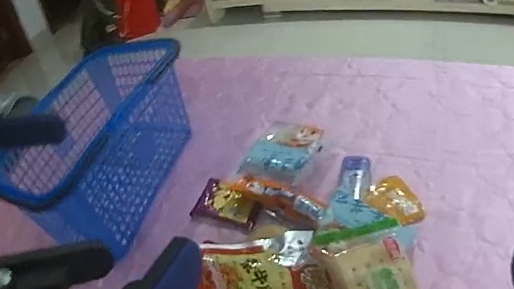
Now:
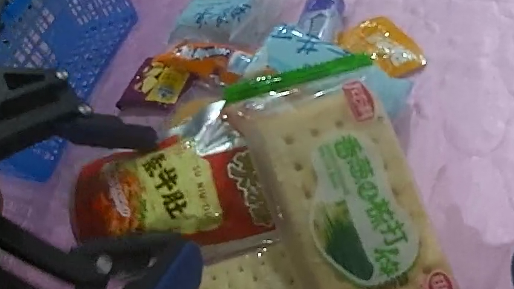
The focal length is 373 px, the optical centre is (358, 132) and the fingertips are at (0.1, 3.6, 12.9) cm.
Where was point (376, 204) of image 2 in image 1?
out of view
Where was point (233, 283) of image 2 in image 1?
out of view
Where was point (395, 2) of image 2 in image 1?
[404, 163]
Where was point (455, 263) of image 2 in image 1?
out of view
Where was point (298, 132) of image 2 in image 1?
[359, 265]
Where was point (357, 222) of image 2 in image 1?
out of view
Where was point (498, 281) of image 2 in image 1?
out of view
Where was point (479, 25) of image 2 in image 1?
[461, 186]
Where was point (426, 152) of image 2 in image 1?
[424, 272]
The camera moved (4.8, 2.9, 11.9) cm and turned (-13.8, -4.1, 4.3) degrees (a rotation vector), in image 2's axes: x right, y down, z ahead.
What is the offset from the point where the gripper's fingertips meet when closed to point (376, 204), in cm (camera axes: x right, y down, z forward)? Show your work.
Match in image 1: out of view, so can't triangulate
Estimated depth ≈ 14.5 cm
Right of the camera = (x − centre x) × depth / focal length = (376 − 358) × 14.5 / 373 = 0.7 cm
Down from the camera = (y − centre y) × depth / focal length = (204 − 132) × 14.5 / 373 = 2.8 cm
Offset = (right, down, depth) − fingertips = (0.7, 2.8, 14.5) − (0.1, 3.6, 12.9) = (0.6, -0.8, 1.6) cm
Would closing now pinch that exact spot? no
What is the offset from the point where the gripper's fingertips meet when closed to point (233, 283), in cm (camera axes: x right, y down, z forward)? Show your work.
Match in image 1: out of view, so can't triangulate
Estimated depth ≈ 15.0 cm
Right of the camera ≈ -5.6 cm
Down from the camera ≈ 6.7 cm
Offset = (right, down, depth) − fingertips = (-5.6, 6.7, 15.0) − (0.1, 3.6, 12.9) = (-5.7, 3.1, 2.1) cm
Would closing now pinch that exact spot? no
